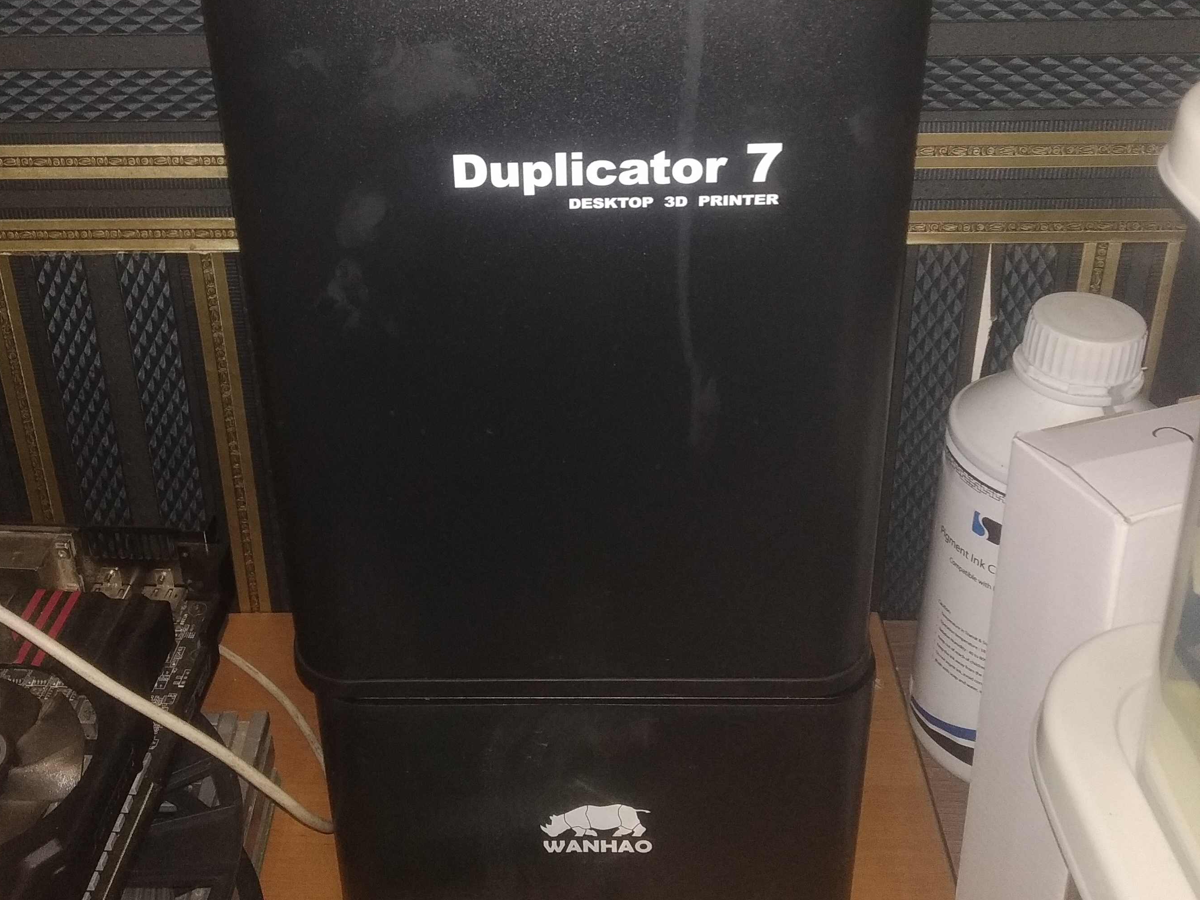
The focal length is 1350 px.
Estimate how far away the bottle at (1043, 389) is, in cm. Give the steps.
Endpoints: (1125, 304), (916, 738)
True size ≈ 20.4 cm
Size in pixels = √((1125 − 916)² + (738 − 304)²) = 482 px
Distance from the camera = focal length × true size / size in pixels = 1350 × 20.4 / 482 = 57.1 cm
